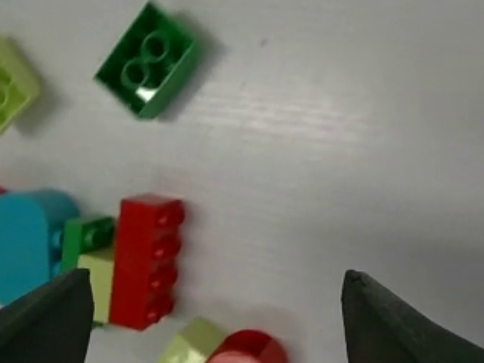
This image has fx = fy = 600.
If the green square brick at pixel (154, 57) is going to bump into the cyan-blue lego at pixel (26, 220) by moving sideways, it has to move which way in the picture, right or left?

Left.

Suppose a light puff of air blows the cyan-blue lego at pixel (26, 220) slightly toward the camera's left. Do the cyan-blue lego at pixel (26, 220) and the green square brick at pixel (154, 57) end up closer together or further apart?

Further apart.

Rotate this image 180 degrees: would the green square brick at pixel (154, 57) then appear higher than the cyan-blue lego at pixel (26, 220)?

No.

In top-left-origin pixel coordinates, is the y of the cyan-blue lego at pixel (26, 220) minus the y of the green square brick at pixel (154, 57) positive or negative?

Positive.

